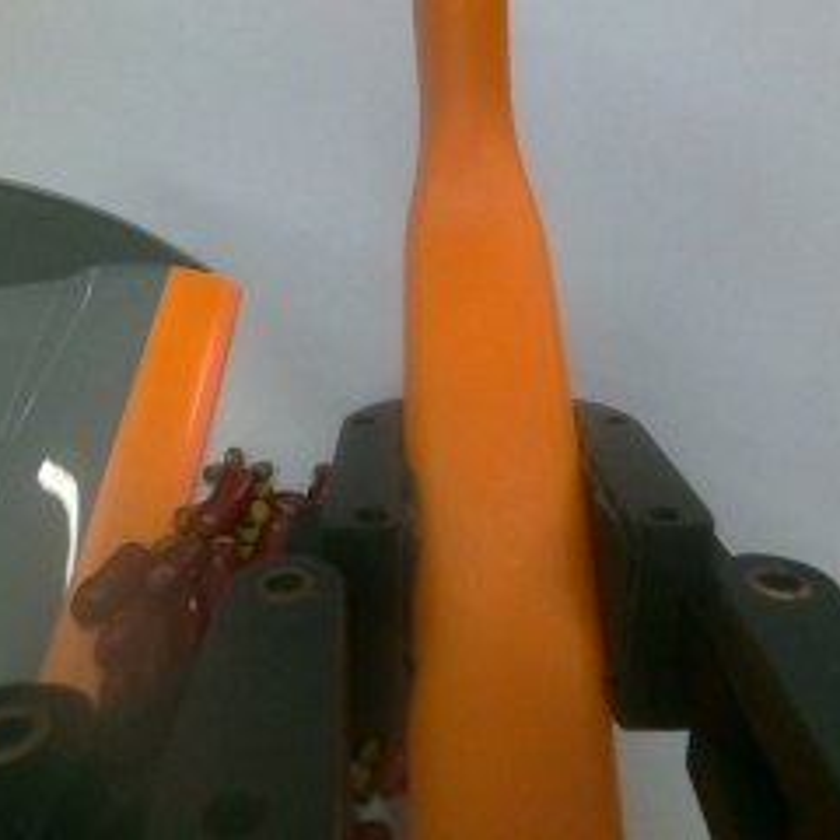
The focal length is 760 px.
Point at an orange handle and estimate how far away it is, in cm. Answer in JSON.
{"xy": [512, 726], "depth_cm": 7.5}
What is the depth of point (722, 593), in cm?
7.0
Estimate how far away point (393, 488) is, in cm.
8.5
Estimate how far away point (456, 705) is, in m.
0.077
